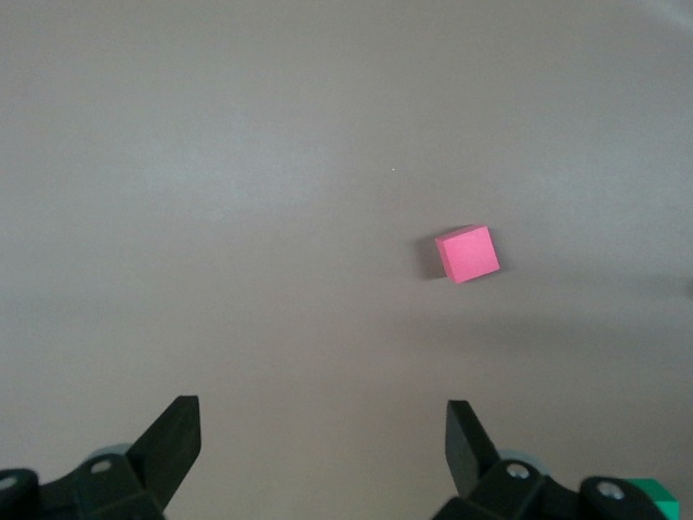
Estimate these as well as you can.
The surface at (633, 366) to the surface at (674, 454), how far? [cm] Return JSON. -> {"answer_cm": 14.9}
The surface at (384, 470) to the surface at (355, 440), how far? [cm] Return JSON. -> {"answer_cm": 6.7}
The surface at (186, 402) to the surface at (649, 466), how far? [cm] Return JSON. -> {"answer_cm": 73.9}
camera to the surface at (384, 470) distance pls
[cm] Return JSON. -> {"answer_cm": 64.3}
